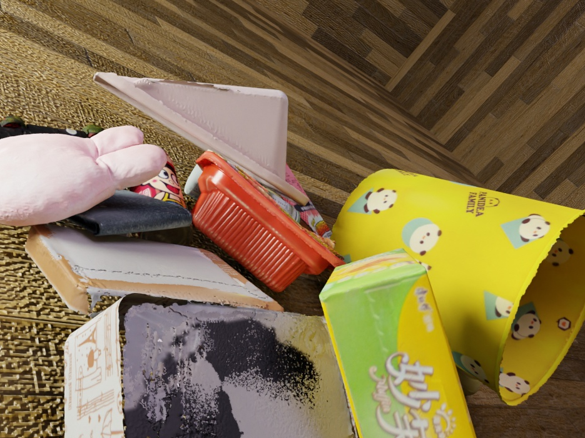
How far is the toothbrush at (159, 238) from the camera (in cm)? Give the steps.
Opposite edges: (120, 236), (120, 347)
Real span across the view ≈ 9.6 cm
Apparent span = 347 - 236 = 111 px
Focal length ≈ 570 px
Distance = focal length · real span / apparent span = 570 · 9.6 / 111 = 49.3 cm
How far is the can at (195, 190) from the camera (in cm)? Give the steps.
Opposite edges: (183, 189), (300, 217)
Real span across the view ≈ 15.4 cm
Apparent span = √((300 - 183)² + (217 - 189)²) = 120 px
Distance = focal length · real span / apparent span = 570 · 15.4 / 120 = 73.2 cm
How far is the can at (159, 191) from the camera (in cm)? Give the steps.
Opposite edges: (167, 155), (190, 244)
Real span across the view ≈ 9.7 cm
Apparent span = √((190 - 167)² + (244 - 155)²) = 92 px
Distance = focal length · real span / apparent span = 570 · 9.7 / 92 = 60.1 cm
